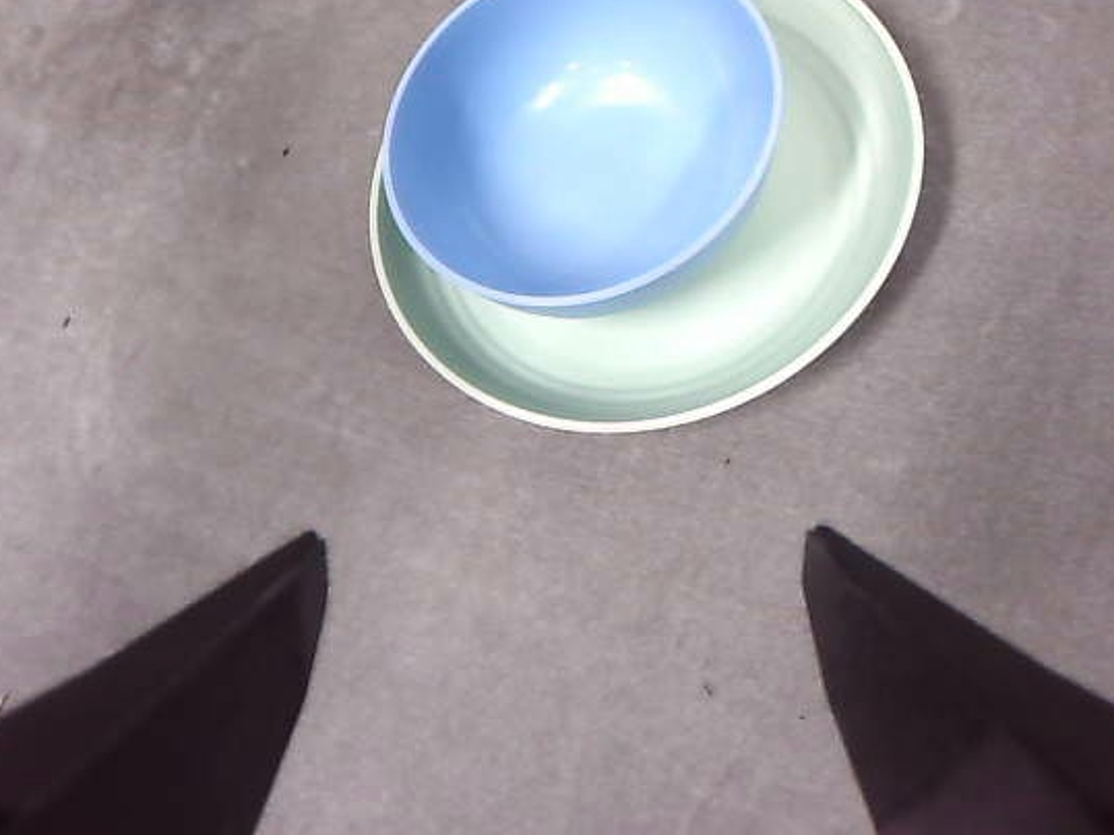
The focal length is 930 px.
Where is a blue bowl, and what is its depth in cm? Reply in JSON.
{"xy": [581, 122], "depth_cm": 37.3}
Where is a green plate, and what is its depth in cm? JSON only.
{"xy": [683, 358], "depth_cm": 32.2}
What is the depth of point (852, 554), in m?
0.111
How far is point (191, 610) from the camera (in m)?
0.098
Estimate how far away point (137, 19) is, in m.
0.469
